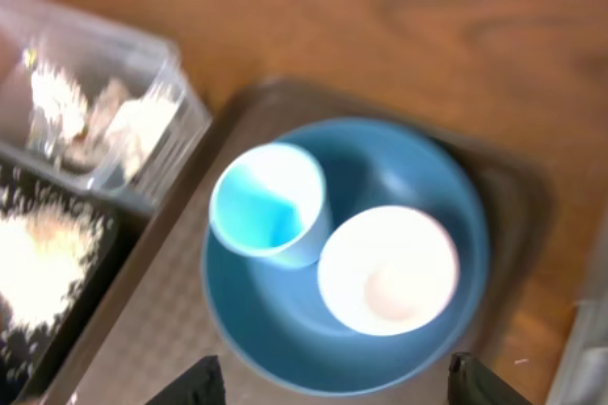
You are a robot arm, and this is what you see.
For a 10 centimeters opening, is the white bowl near (388, 261) narrow enough?
[A] Yes
[B] No
A

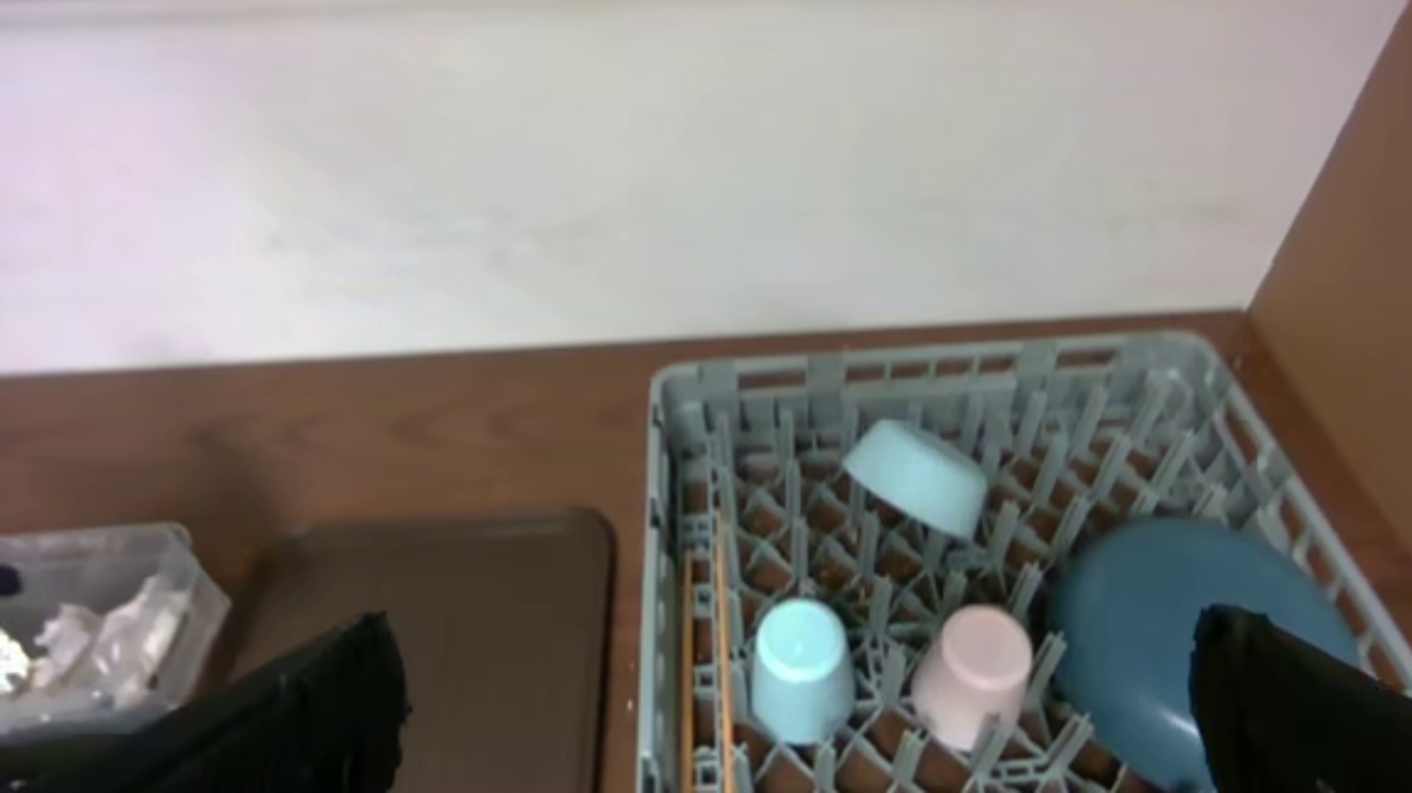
For a 14 centimeters opening, is the light-blue cup near (804, 686) narrow enough?
[A] No
[B] Yes
B

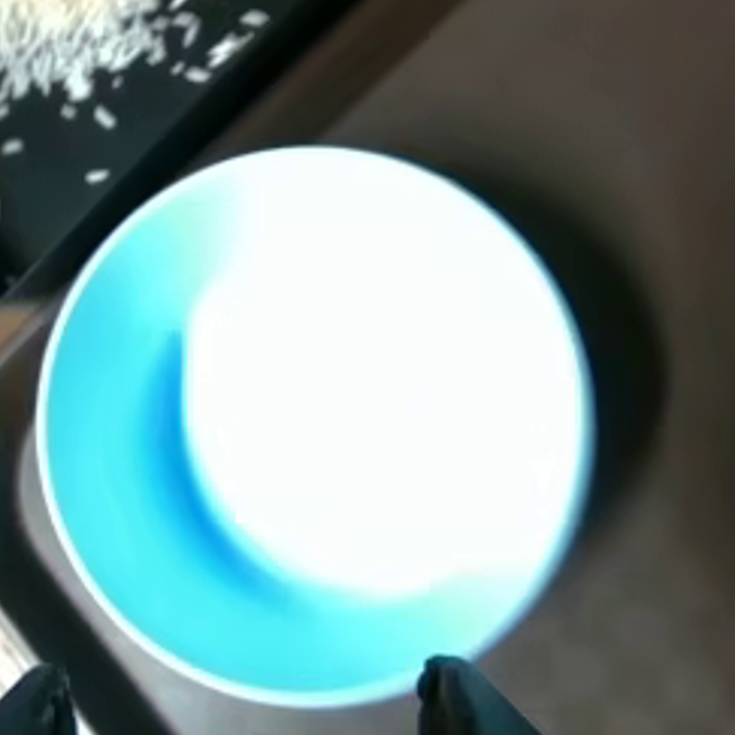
For a 4.8 centimeters opening, is the bowl near (313, 421) narrow enough?
[A] Yes
[B] No
B

